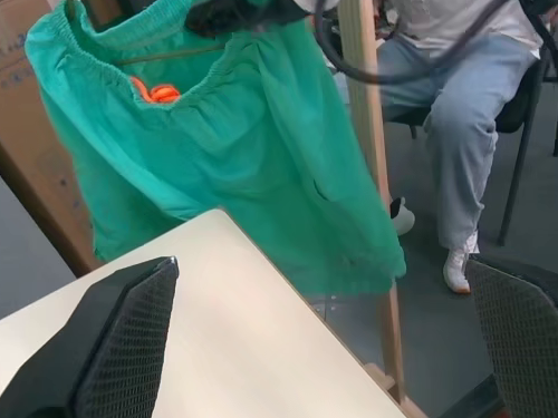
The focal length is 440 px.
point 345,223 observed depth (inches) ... 19.8
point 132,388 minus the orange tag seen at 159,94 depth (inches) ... -15.0
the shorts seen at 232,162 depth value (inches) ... 19.3
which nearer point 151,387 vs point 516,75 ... point 151,387
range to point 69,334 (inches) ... 2.7
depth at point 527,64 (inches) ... 41.2
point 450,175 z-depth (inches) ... 42.0
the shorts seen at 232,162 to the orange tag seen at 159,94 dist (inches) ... 4.0
